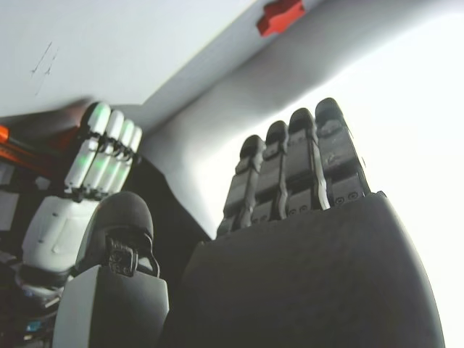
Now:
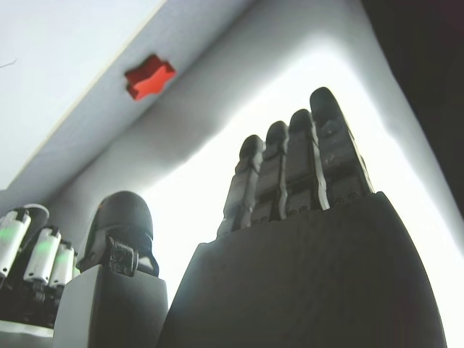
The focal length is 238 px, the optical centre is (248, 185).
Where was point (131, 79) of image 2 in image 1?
[268, 12]
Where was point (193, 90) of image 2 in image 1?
[308, 36]
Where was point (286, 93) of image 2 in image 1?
[408, 48]
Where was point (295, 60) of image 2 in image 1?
[429, 13]
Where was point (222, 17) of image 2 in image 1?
out of view
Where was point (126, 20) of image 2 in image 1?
out of view
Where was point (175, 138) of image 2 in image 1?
[276, 86]
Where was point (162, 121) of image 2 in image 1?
[268, 66]
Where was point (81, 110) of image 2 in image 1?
[219, 38]
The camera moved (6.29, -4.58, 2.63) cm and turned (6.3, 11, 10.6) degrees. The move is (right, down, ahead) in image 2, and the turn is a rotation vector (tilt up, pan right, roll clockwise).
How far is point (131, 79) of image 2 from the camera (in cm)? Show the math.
Same point in image 1: (268, 12)
Lens distortion: small
Without the rotation = (268, 12) rotated by (-6.3, -11, -10.6) degrees = (194, 50)
Disparity in x = 194 - 131 = 63 px
Pixels from centre = 194 - 248 = -54 px
Depth = (focal length · move right - pixels from centre · move ahead) / disparity = (238 · 6.29 - (-54) · 2.63) / 63 = (1497.02 - (-142.02)) / 63 = 1639.04 / 63 = 26.0 cm
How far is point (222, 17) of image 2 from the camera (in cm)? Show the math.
Same point in image 1: out of view, so can't triangulate
Estimated depth ≈ 29.7 cm
